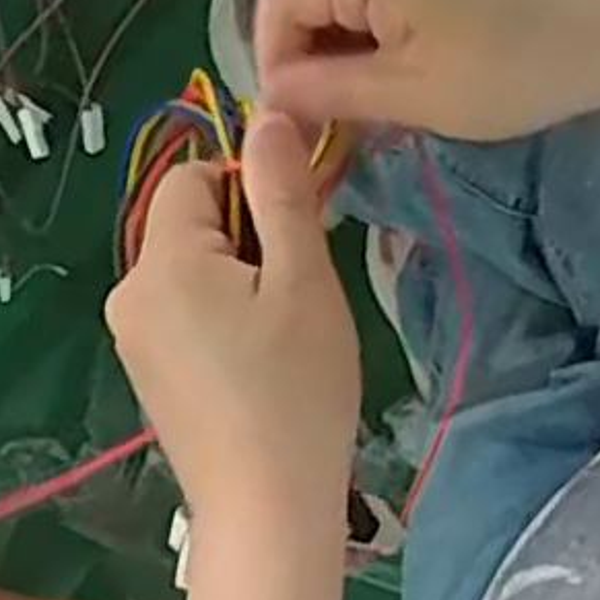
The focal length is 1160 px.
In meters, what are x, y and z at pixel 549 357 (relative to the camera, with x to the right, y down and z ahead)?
(0.138, 0.032, 0.635)

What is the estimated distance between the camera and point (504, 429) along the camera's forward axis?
613 millimetres

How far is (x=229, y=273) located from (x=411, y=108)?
7.1 centimetres

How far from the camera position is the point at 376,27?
335mm

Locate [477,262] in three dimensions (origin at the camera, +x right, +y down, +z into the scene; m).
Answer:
(0.108, -0.022, 0.696)

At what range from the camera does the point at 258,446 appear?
1.094ft

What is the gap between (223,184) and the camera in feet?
1.159

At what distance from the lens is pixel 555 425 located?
0.603m

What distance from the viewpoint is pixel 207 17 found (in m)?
1.061

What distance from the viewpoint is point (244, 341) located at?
331 millimetres

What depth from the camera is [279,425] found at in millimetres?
334

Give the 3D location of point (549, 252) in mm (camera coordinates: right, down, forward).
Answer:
(145, -27, 663)

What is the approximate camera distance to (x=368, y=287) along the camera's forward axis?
1239 mm
